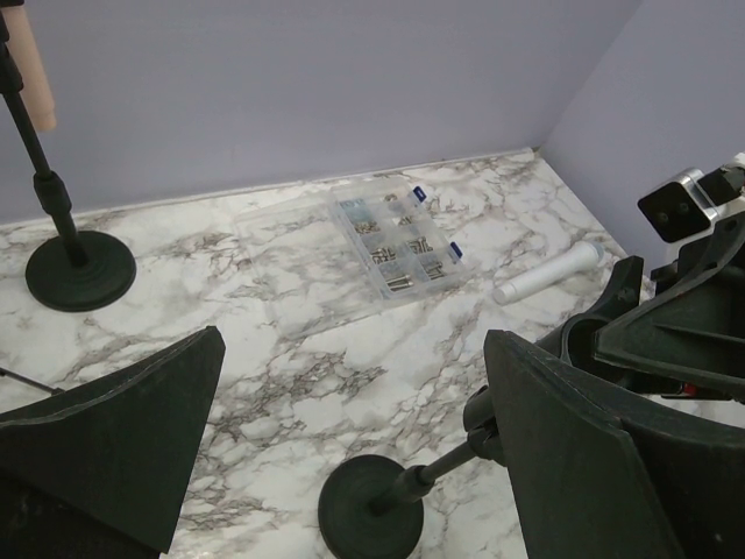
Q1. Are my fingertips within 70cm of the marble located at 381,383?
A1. yep

